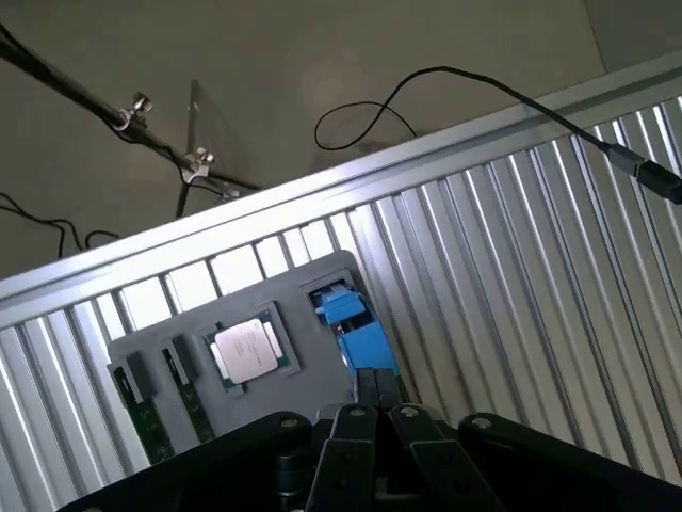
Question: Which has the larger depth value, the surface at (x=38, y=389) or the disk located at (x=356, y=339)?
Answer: The surface at (x=38, y=389), by depth.

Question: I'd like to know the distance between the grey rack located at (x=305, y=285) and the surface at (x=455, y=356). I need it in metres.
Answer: Best guess: 0.138 m.

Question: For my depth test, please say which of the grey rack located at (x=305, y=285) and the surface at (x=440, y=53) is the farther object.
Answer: I think the surface at (x=440, y=53).

